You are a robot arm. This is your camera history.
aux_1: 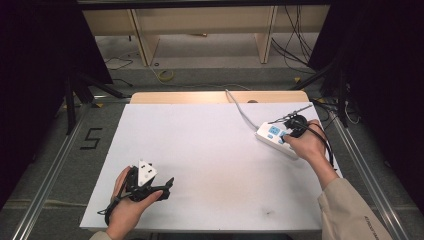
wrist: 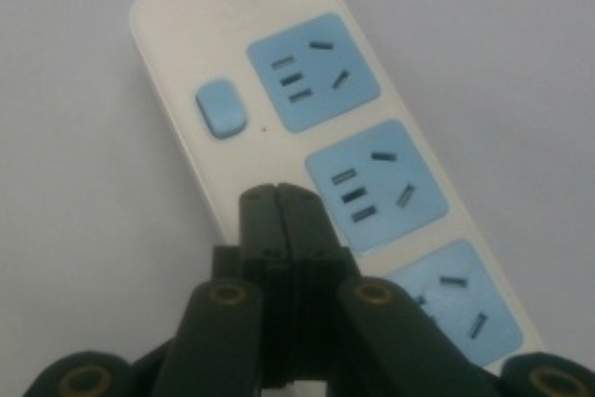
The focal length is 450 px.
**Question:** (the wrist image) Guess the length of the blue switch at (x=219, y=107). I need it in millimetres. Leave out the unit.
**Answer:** 19

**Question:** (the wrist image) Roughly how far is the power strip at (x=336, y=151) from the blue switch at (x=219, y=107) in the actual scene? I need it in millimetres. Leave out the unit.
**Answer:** 39

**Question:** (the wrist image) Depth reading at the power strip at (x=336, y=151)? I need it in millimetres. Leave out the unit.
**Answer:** 138

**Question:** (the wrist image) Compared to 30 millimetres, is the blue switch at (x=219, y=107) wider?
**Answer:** no

